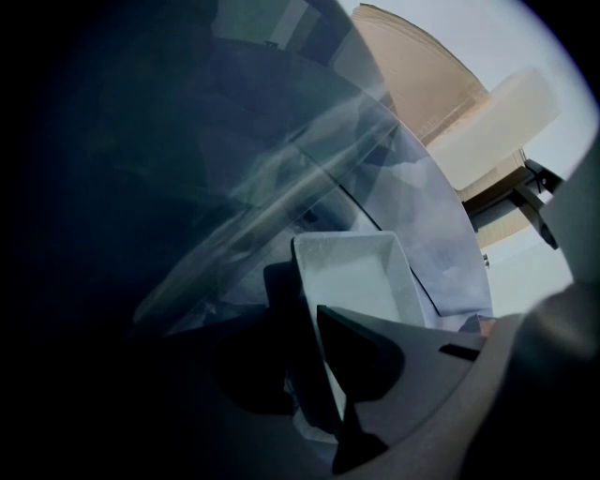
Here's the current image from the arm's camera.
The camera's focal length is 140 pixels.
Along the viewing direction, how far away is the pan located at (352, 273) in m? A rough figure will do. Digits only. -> 0.16
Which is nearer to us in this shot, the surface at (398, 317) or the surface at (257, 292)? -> surface at (257, 292)
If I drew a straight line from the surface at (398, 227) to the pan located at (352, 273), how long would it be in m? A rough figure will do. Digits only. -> 0.13
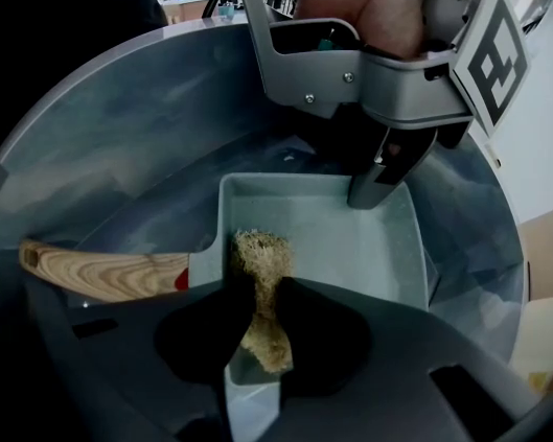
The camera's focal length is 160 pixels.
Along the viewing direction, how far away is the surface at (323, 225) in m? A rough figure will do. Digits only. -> 0.16
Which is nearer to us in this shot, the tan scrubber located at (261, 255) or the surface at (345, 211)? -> tan scrubber located at (261, 255)
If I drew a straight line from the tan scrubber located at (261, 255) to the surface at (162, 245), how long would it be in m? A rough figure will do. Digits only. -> 0.09
